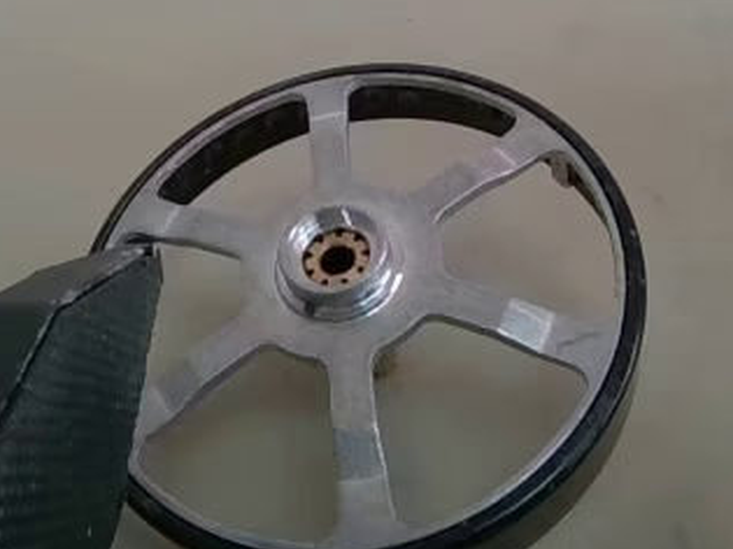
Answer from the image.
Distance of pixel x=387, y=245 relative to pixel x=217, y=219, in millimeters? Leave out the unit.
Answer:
28
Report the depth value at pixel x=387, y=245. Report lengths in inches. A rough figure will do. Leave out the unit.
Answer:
5
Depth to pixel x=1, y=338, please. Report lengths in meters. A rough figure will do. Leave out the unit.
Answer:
0.07
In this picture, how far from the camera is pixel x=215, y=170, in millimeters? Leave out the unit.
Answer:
150
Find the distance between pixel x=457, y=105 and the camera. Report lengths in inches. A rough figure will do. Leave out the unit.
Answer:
6
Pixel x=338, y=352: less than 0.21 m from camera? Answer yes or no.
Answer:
yes
